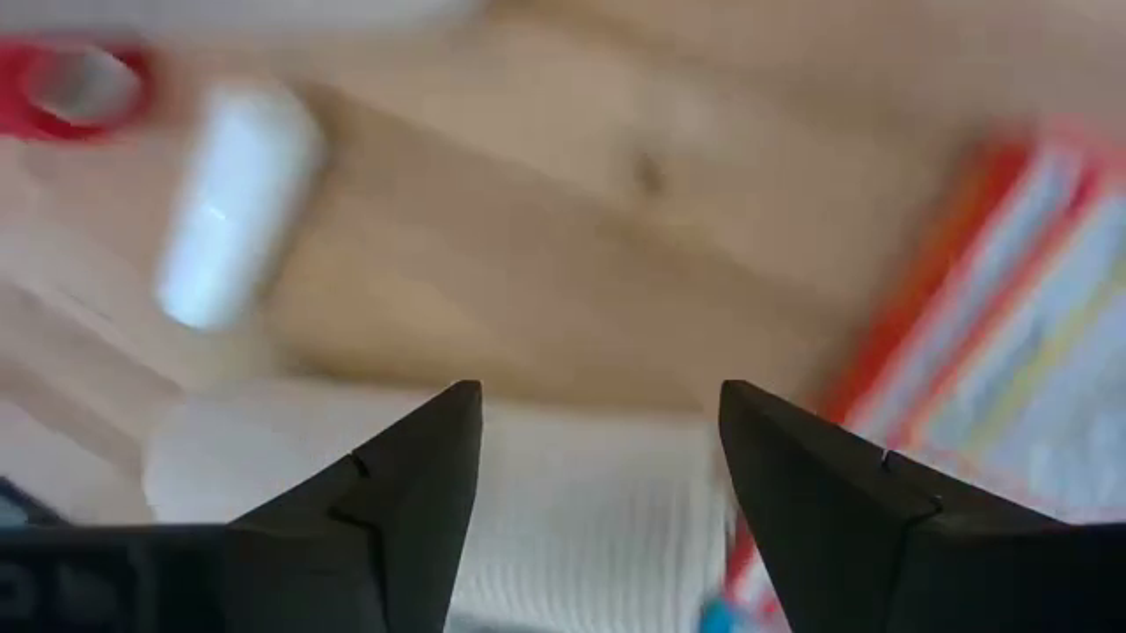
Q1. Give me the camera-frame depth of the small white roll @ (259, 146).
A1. Roughly 148 mm.

